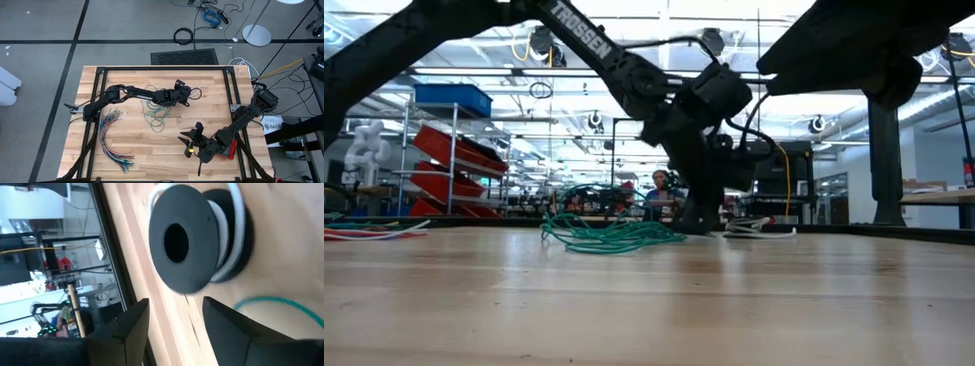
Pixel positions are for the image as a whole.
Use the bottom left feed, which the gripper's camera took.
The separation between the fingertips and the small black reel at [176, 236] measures 2in.
